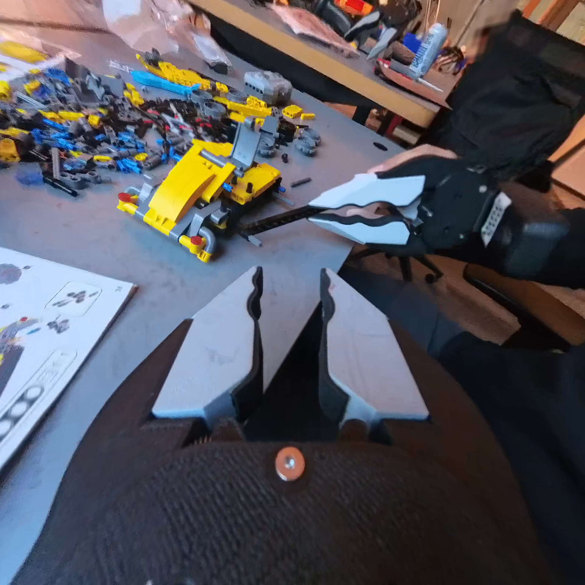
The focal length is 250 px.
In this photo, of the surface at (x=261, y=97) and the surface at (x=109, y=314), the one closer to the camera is the surface at (x=109, y=314).
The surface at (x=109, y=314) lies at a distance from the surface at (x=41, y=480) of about 3 in.
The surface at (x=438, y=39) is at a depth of 31 in.
